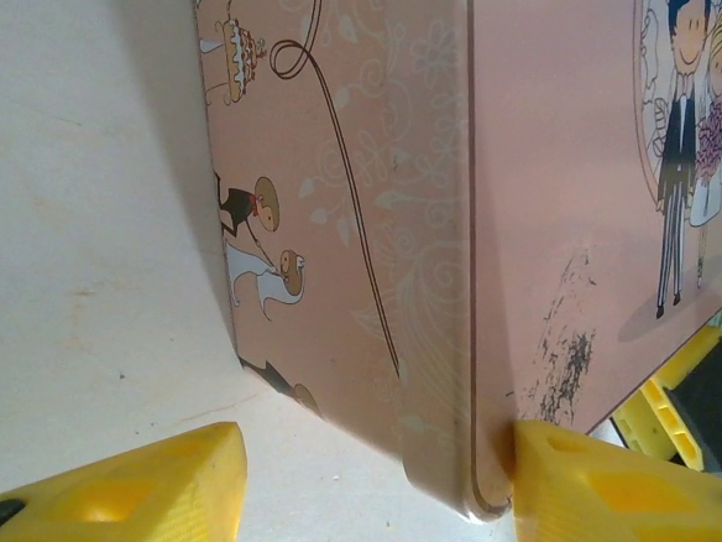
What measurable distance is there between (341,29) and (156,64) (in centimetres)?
5.6

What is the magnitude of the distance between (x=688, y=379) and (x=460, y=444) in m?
0.150

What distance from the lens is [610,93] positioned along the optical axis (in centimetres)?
10.0

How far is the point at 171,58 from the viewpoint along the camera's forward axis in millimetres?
119

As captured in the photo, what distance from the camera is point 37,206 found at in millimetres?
106

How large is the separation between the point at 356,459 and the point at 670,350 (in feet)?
0.377

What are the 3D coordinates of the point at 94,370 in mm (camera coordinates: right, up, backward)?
(-65, -24, -118)

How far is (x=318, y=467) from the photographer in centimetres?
17.3

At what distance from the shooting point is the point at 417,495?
0.216 metres

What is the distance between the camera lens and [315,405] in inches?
4.66

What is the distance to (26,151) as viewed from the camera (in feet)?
0.337

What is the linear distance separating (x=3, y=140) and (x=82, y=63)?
0.024 m

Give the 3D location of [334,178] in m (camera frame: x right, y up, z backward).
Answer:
(-0.005, 0.018, -0.097)

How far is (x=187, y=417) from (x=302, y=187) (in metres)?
0.076

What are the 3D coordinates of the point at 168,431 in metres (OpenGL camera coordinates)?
(-0.053, -0.044, -0.133)

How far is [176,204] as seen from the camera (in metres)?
0.126

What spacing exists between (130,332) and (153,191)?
3.6 cm

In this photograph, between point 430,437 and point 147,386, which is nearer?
point 430,437

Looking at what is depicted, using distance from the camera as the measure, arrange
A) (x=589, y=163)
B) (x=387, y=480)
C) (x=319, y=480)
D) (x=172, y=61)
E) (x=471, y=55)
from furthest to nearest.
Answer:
(x=387, y=480) → (x=319, y=480) → (x=172, y=61) → (x=589, y=163) → (x=471, y=55)

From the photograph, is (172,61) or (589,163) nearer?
(589,163)

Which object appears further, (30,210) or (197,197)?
(197,197)

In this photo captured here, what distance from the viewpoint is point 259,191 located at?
0.117 metres

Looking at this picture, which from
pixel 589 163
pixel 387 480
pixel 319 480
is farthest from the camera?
pixel 387 480
